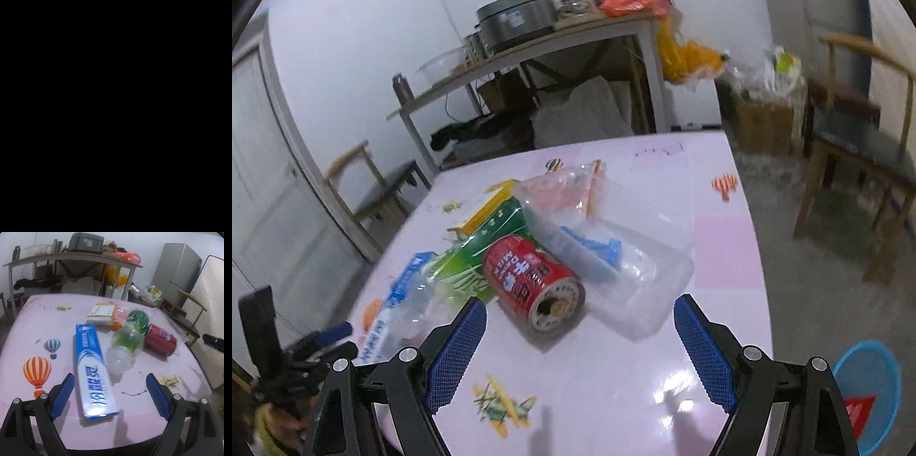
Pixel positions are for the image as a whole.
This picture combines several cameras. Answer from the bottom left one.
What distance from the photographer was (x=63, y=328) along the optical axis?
10.23 inches

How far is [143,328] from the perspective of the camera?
0.827 ft

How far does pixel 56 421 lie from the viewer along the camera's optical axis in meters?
0.106

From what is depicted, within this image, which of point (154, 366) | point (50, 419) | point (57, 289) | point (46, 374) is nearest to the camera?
point (50, 419)

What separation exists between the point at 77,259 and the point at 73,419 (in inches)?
34.17

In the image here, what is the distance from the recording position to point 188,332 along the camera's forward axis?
0.839 meters

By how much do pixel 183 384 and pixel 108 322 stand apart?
0.867 feet

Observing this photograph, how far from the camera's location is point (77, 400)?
141 millimetres

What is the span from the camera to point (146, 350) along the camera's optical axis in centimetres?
27.8

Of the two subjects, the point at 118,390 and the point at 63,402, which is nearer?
the point at 63,402

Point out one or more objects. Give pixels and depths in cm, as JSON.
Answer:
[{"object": "toothpaste box", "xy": [92, 370], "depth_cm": 15.4}]

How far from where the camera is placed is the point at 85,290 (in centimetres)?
115.9

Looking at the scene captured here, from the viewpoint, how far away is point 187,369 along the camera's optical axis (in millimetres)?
264

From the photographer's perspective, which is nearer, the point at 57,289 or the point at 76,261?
the point at 57,289

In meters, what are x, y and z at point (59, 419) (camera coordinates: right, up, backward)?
(-0.074, -0.108, -0.110)

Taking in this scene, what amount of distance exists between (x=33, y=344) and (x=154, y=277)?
2.281 meters

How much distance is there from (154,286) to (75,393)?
7.025ft

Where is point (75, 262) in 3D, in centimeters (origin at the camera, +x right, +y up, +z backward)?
(-54.4, 125.3, -118.5)
